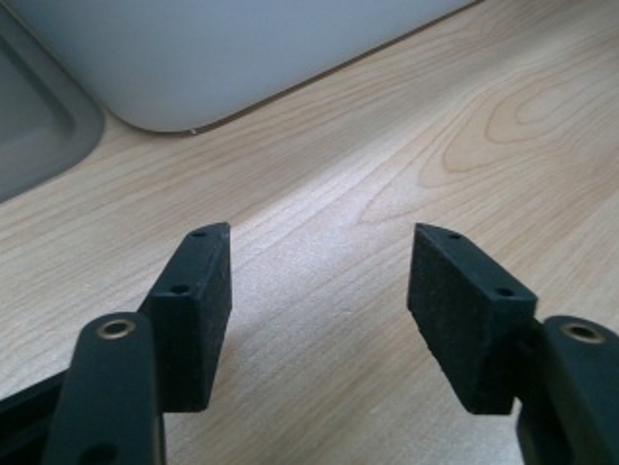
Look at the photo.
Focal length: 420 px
**Question:** In terms of depth, which comes first from the camera: pixel (325,212) or pixel (186,361)?
A) pixel (186,361)
B) pixel (325,212)
**Answer:** A

**Question:** In terms of depth, which comes first from the camera: pixel (254,72) or pixel (252,245)?
A) pixel (254,72)
B) pixel (252,245)
**Answer:** B

**Question:** In terms of depth, which comes first from the camera: pixel (600,82) or pixel (403,322)?
A) pixel (600,82)
B) pixel (403,322)
**Answer:** B

**Question:** Compute the depth of pixel (136,109) in camera coordinates.
A) 14.2cm
B) 22.3cm
C) 9.1cm
**Answer:** A

**Question:** Pixel (136,109) to pixel (600,82), how far?
A) 13.6cm
B) 22.1cm
**Answer:** B

**Question:** How much is the distance from pixel (403,322) to pixel (252,245)?
A) 7.2cm
B) 5.1cm
C) 10.1cm
**Answer:** B

